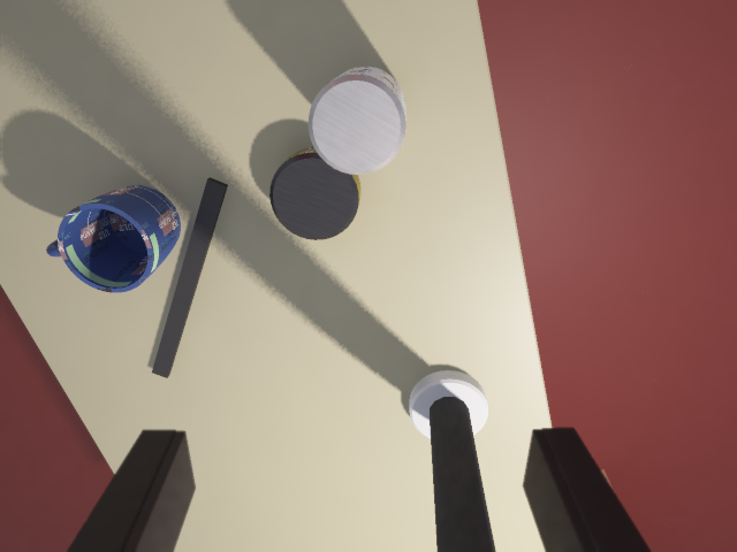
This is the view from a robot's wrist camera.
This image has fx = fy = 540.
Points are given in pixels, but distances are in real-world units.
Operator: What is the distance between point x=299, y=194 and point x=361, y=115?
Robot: Roughly 0.128 metres
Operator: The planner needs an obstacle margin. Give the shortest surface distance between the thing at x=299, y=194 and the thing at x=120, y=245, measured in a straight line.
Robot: Roughly 0.104 metres
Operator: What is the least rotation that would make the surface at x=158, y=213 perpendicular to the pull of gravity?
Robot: Roughly 87 degrees
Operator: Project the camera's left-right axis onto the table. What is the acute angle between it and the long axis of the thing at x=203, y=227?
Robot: Roughly 68 degrees
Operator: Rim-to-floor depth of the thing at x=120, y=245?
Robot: Roughly 0.077 metres
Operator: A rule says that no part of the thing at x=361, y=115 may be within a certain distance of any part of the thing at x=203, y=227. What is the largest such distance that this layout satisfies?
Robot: Roughly 0.121 metres
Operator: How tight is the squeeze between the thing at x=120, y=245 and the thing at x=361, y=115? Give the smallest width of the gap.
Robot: Roughly 0.179 metres
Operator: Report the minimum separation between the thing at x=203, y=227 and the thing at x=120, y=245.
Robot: Roughly 0.012 metres
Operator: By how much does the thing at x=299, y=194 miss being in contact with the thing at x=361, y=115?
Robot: Roughly 0.012 metres
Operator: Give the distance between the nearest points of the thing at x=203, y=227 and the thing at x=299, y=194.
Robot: Roughly 0.049 metres
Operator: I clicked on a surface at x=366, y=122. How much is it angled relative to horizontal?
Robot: Roughly 0 degrees
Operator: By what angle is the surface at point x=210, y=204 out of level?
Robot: Roughly 0 degrees
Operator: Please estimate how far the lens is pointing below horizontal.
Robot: Roughly 65 degrees
